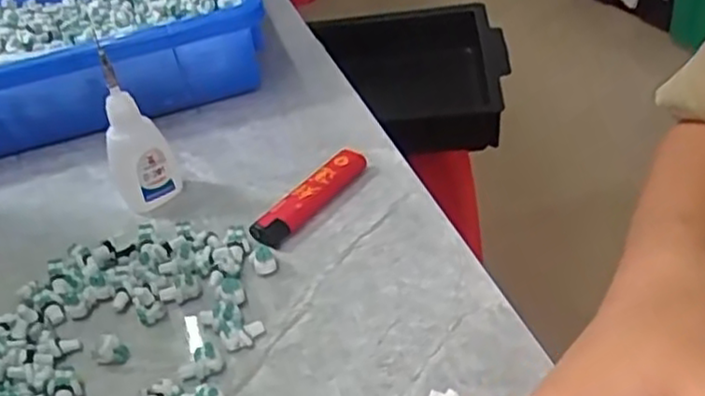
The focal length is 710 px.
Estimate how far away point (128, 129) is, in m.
0.37
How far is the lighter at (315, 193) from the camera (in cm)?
38.0
